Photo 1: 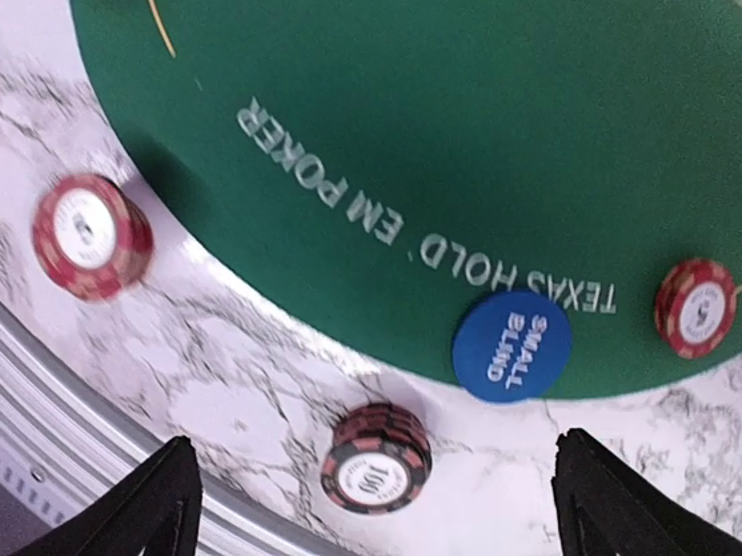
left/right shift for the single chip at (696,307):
0.133 m to the right
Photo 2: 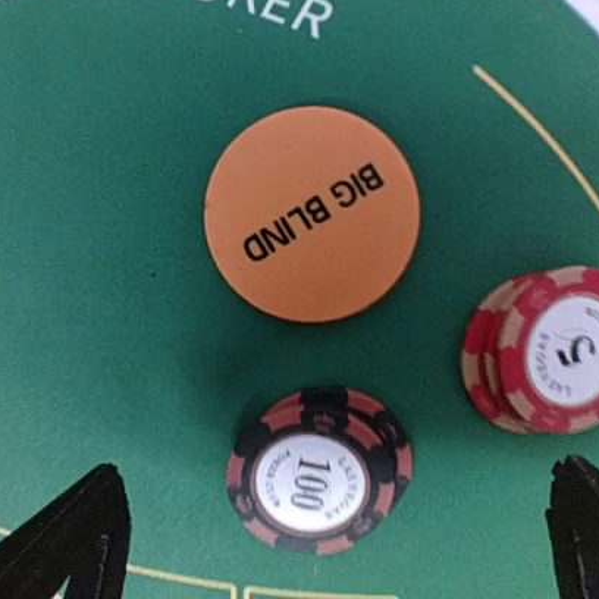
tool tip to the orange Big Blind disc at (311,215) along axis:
0.043 m
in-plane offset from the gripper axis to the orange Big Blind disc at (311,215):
0.006 m to the left, then 0.044 m up
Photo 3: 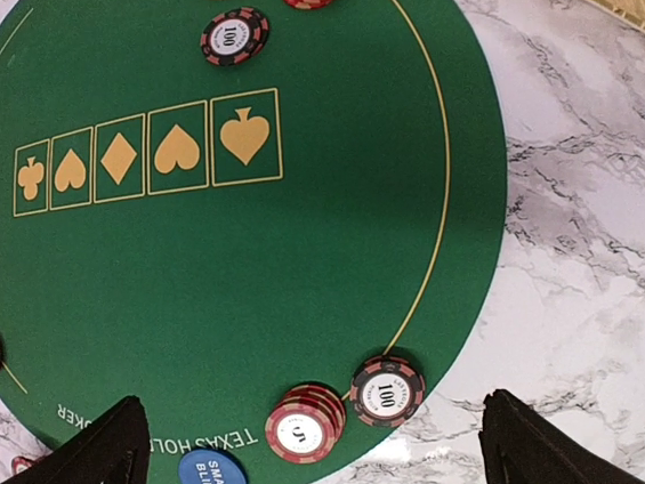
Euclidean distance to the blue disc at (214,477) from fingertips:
0.178 m
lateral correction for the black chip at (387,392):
Right
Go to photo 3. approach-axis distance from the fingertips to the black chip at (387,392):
0.077 m
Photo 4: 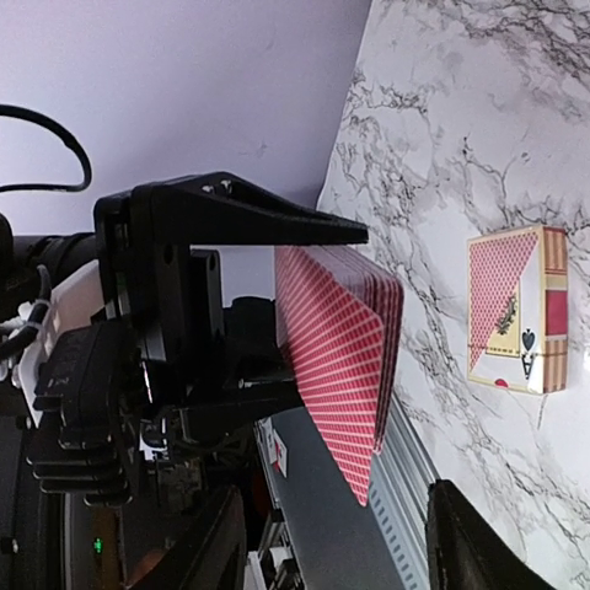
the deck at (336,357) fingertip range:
0.049 m
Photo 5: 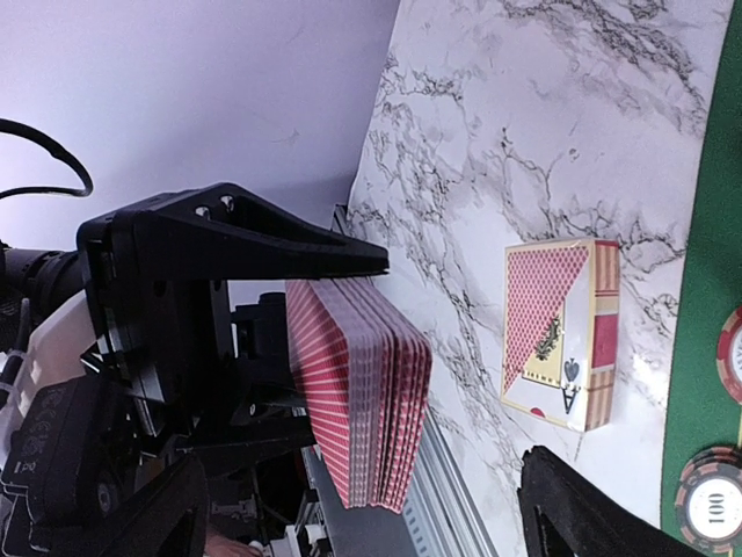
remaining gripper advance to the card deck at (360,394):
0.009 m
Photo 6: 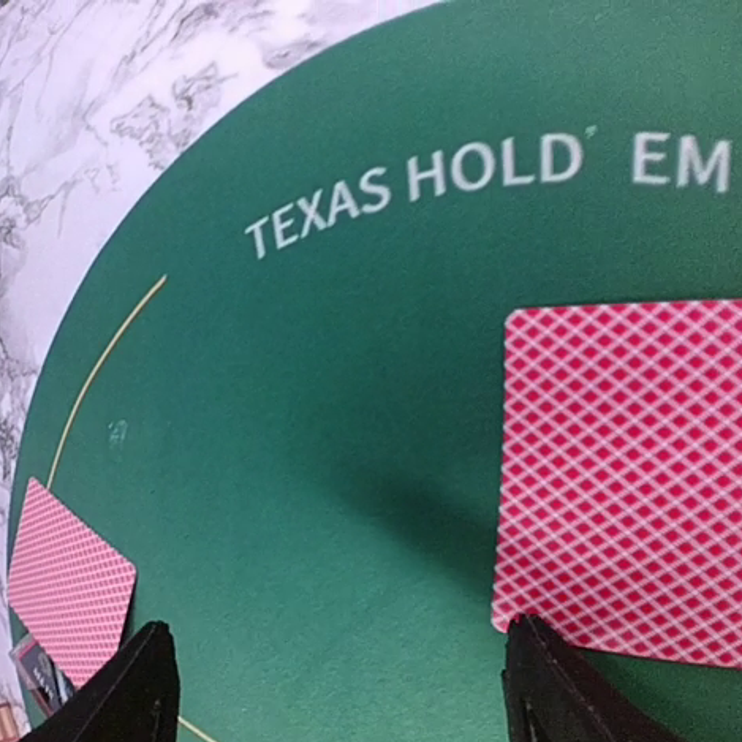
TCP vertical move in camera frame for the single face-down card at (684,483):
Up
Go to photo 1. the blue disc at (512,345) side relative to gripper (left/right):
Right
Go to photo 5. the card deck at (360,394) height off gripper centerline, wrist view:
0.022 m up
